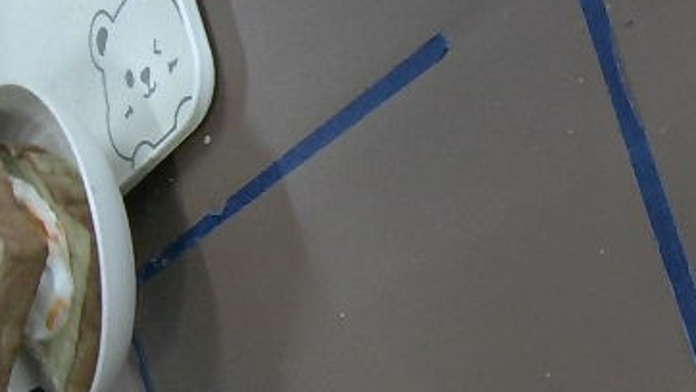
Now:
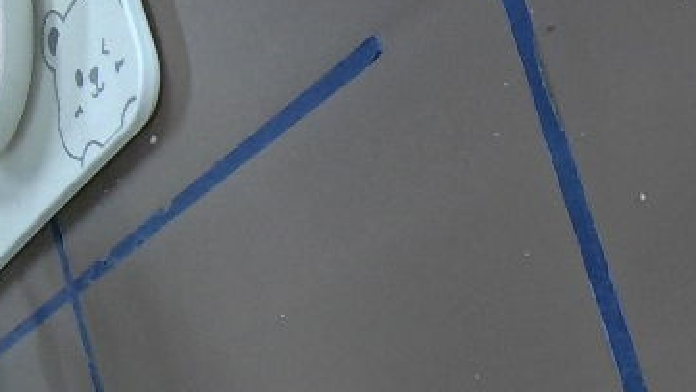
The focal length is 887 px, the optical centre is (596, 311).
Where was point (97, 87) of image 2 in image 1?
[148, 87]
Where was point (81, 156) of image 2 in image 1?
[132, 157]
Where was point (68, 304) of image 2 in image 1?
hidden
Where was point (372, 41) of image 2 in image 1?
[438, 38]
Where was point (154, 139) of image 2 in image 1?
[209, 139]
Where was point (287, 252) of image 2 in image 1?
[348, 251]
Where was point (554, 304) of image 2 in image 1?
[631, 302]
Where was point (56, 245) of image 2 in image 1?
hidden
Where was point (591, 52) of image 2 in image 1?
[672, 48]
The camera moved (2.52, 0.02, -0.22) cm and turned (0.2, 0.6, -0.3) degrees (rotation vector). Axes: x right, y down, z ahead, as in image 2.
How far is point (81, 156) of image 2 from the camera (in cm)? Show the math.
Match in image 1: (132, 157)
Lens distortion: small
Without the rotation = (132, 157) rotated by (-0.2, -0.6, 0.3) degrees = (121, 157)
Parallax in x = 121 − 81 = 40 px
Pixels from centre = 121 − 596 = -475 px
Depth = (focal length × move right − pixels from centre × move ahead) / parallax = (887 × 2.52 − (-475) × (-0.22)) / 40 = (2235.24 − 104.5) / 40 = 2130.74 / 40 = 53.3 cm
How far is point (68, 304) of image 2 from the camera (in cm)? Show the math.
Match in image 1: hidden, so can't triangulate
Depth by eye ≈ 56.7 cm
